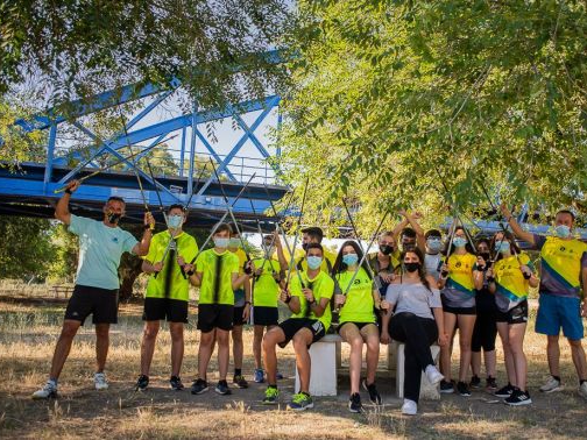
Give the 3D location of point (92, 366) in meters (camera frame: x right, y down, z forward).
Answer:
(-2.50, 1.82, 8.44)

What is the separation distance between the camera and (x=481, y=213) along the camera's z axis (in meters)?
12.9

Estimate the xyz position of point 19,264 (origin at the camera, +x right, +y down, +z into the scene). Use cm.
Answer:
(-1390, 227, 3447)

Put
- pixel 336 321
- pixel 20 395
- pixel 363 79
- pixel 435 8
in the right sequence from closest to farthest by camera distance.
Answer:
pixel 435 8
pixel 20 395
pixel 336 321
pixel 363 79

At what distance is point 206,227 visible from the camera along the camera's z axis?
108 ft

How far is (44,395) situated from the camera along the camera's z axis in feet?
20.4

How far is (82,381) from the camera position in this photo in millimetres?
7296

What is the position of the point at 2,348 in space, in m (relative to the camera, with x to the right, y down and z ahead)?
(-4.13, 1.83, 9.67)

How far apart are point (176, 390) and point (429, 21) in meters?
4.42

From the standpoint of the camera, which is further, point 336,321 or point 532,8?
point 336,321

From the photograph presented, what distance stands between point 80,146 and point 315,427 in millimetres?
4875

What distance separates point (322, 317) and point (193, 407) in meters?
1.51

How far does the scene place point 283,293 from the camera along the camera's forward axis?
678 cm

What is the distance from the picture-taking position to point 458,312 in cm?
739

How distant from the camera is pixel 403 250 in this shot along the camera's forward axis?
7145 mm

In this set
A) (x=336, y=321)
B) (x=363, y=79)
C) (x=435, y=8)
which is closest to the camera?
(x=435, y=8)

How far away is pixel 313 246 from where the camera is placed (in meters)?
6.84

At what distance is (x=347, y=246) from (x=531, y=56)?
2629 mm

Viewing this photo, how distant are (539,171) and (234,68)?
4.02 meters

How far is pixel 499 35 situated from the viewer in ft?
17.1

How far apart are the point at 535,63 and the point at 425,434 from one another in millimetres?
3166

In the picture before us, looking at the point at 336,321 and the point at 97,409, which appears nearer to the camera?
the point at 97,409

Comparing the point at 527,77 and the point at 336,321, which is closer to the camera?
the point at 527,77
